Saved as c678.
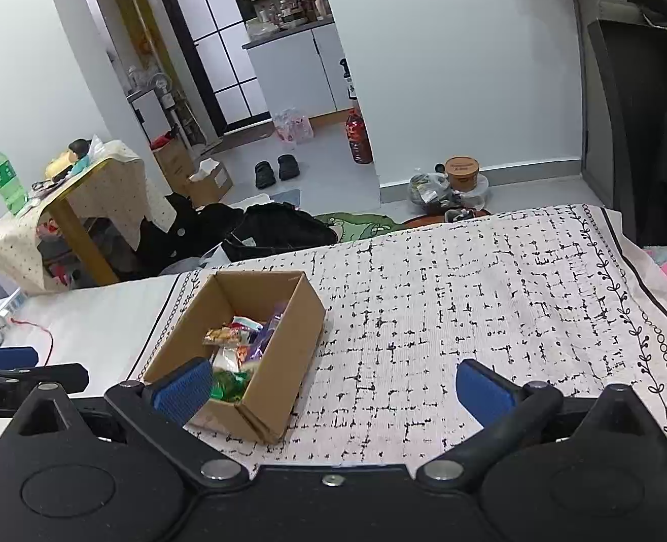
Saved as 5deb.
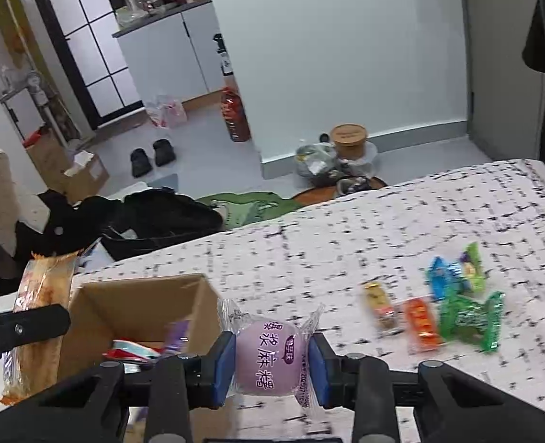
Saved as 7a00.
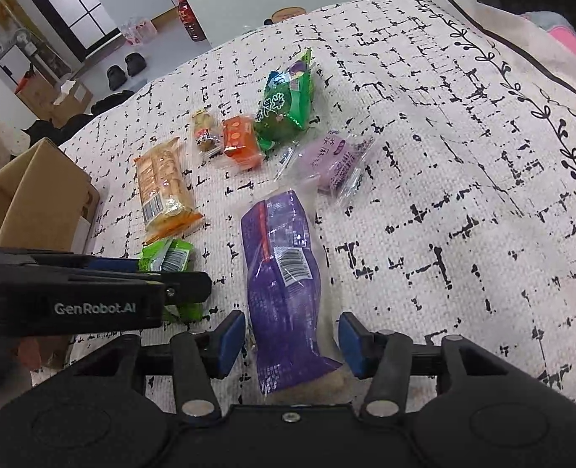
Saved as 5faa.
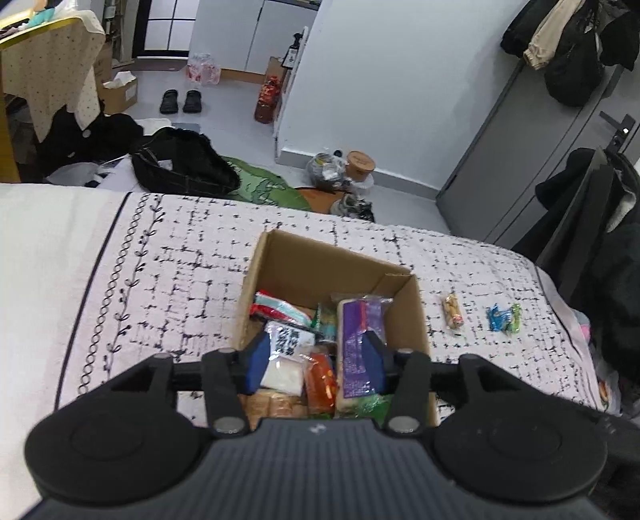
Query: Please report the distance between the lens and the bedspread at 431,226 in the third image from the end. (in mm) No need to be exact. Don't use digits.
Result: three hundred eighty-seven millimetres
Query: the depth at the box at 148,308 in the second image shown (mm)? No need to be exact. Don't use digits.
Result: three hundred forty-one millimetres
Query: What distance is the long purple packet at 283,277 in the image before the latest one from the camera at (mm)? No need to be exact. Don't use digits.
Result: one hundred thirty-five millimetres
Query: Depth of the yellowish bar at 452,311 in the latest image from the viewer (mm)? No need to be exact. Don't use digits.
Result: three hundred eighty-three millimetres
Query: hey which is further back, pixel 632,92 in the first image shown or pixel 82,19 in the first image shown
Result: pixel 82,19 in the first image shown
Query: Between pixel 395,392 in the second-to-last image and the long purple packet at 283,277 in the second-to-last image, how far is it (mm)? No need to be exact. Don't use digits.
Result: eighty millimetres
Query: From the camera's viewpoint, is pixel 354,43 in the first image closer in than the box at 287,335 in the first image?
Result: no
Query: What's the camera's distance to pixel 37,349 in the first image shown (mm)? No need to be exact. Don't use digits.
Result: seven hundred twenty-three millimetres
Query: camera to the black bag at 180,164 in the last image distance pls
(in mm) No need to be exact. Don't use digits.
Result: eight hundred forty-seven millimetres
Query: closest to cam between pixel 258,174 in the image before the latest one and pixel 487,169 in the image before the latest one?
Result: pixel 487,169 in the image before the latest one
